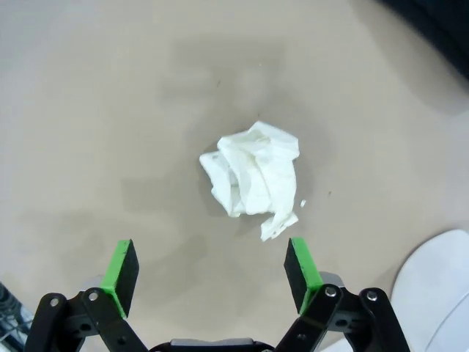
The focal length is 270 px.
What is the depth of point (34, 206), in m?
0.21
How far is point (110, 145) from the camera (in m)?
0.19
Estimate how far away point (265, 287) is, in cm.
24.4
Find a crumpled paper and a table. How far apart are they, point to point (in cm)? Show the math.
Crumpled paper: pixel (253, 180), depth: about 18.5 cm
Table: pixel (88, 88), depth: about 17.6 cm
Difference across the image: about 14.6 cm
Depth difference = 18.5 - 17.6 = 0.9 cm
Total distance = sqrt(difference across the image^2 + depth difference^2) = sqrt(14.6^2 + 0.9^2) = 14.6 cm
